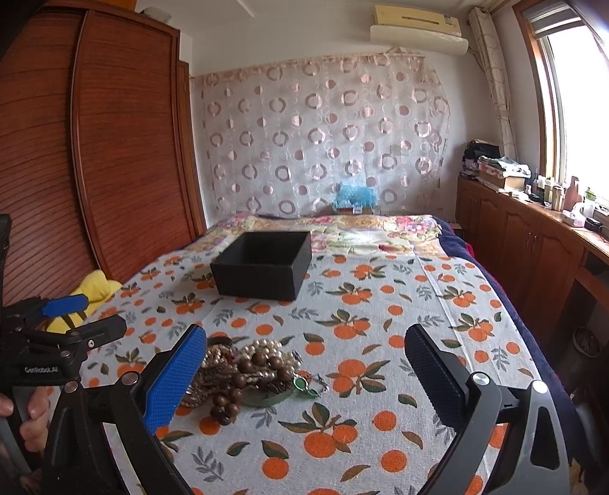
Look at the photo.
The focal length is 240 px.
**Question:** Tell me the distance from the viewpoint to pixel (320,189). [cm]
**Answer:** 216.3 centimeters

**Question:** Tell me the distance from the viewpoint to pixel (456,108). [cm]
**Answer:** 160.2 centimeters

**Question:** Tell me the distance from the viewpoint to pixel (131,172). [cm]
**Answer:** 88.8 centimeters

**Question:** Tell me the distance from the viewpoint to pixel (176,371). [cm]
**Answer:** 7.6 centimeters

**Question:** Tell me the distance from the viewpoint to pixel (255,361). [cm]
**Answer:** 19.3 centimeters

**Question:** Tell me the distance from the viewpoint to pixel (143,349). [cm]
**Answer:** 24.9 centimeters

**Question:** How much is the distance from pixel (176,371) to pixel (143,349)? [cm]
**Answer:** 25.3 centimeters

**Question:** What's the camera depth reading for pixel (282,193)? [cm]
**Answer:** 222.0 centimeters

